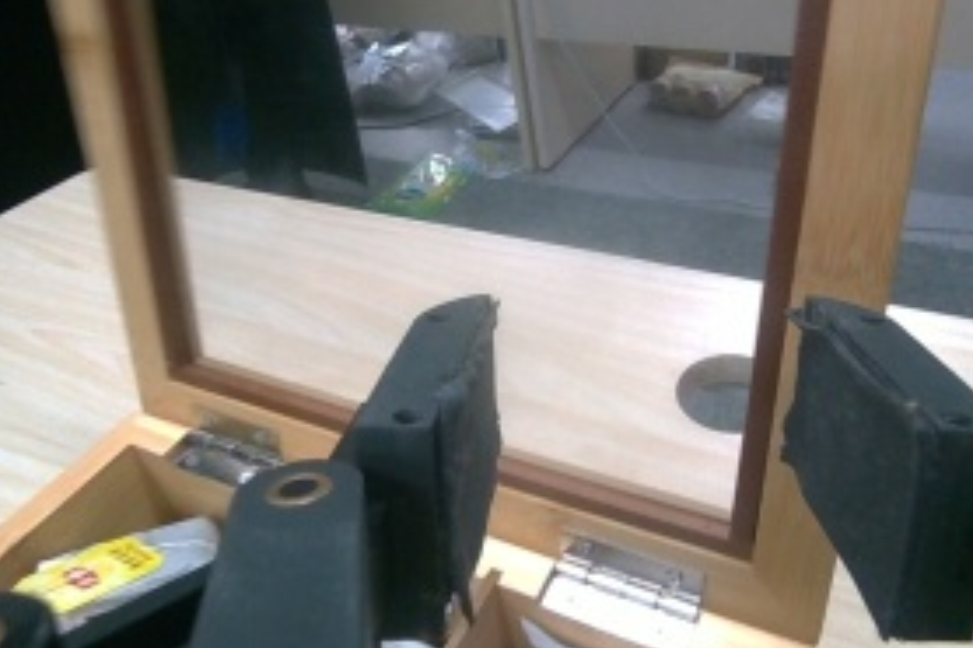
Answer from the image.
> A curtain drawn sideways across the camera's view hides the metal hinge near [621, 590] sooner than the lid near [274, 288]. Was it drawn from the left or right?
right
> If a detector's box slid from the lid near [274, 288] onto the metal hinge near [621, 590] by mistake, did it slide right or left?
right
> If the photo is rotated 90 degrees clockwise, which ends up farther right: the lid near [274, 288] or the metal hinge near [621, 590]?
the lid
